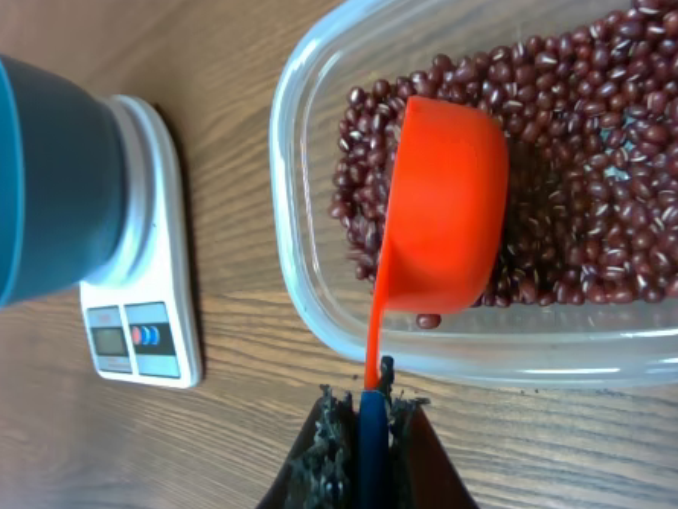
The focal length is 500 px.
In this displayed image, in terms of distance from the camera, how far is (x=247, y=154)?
31.9 cm

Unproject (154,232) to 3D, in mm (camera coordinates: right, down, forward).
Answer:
(-127, -16, 355)

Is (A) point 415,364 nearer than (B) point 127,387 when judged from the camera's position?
Yes

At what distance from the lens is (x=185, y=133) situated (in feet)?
1.213

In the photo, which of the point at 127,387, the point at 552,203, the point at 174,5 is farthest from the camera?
the point at 127,387

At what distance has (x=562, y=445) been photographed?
186 millimetres

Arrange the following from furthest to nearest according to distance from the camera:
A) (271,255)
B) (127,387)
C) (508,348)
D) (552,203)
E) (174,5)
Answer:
1. (127,387)
2. (174,5)
3. (271,255)
4. (552,203)
5. (508,348)

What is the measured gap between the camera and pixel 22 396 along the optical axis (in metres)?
0.655

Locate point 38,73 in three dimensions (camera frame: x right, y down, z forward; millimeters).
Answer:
(-183, -111, 316)

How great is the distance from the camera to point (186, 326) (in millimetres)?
350

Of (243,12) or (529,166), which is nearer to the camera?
(529,166)

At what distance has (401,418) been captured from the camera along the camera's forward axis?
8.2 cm

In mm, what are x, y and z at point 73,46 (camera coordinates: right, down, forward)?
(-263, -208, 512)

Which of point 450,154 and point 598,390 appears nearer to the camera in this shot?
point 450,154

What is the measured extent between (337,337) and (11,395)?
68.9 cm

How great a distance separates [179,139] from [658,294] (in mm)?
336

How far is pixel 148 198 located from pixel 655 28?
1.021ft

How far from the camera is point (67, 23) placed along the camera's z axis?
20.48 inches

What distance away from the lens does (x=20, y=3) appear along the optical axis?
619mm

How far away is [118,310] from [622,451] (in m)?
0.361

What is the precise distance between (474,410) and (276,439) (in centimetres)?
14.4

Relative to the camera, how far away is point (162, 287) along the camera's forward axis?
0.353 m

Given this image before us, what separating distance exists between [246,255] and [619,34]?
0.799ft
